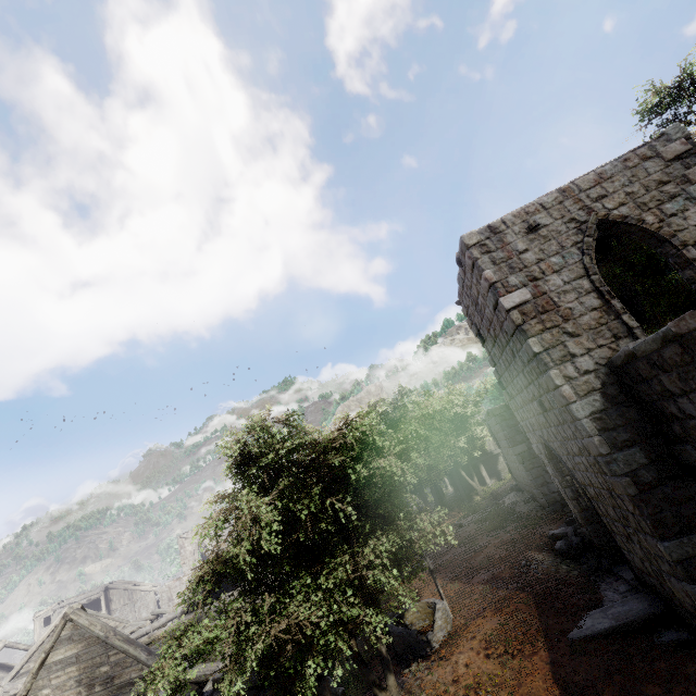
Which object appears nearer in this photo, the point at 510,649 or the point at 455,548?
the point at 510,649

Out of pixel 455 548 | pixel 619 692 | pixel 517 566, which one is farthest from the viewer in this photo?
pixel 455 548

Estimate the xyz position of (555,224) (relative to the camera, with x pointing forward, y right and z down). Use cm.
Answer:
(898, 535, -319)

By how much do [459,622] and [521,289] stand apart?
1010 centimetres

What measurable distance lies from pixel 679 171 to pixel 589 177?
1.89 m

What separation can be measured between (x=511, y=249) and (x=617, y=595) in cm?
951

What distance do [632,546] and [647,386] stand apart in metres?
4.33

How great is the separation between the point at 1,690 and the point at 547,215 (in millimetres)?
40363

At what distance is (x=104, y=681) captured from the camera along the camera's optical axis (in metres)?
12.4

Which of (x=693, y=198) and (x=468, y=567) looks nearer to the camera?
(x=693, y=198)

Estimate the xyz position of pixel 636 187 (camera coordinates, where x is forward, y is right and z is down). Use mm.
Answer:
(8695, 7214, -4008)

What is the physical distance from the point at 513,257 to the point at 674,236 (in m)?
3.42

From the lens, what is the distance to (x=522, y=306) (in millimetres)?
8633

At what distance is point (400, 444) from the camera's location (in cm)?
740

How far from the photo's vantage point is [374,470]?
685 cm

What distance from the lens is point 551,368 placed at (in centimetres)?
805

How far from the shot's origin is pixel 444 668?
8602 millimetres

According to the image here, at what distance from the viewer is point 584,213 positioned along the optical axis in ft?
29.1

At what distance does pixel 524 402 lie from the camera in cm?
1127

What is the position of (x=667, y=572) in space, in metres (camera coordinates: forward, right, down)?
(7.14, 6.55, 4.61)

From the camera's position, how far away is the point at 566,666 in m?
7.59

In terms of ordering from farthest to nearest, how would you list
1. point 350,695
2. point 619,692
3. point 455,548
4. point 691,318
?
point 455,548 → point 350,695 → point 619,692 → point 691,318
